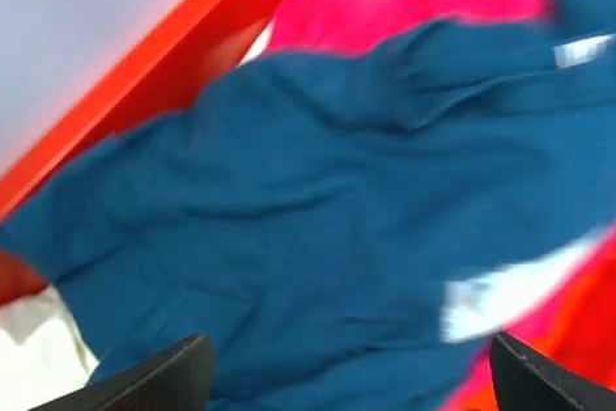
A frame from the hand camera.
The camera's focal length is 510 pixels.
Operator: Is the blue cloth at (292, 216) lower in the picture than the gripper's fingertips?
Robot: no
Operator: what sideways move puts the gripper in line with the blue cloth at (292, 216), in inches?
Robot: 1.2 left
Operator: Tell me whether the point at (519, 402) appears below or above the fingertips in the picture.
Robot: below
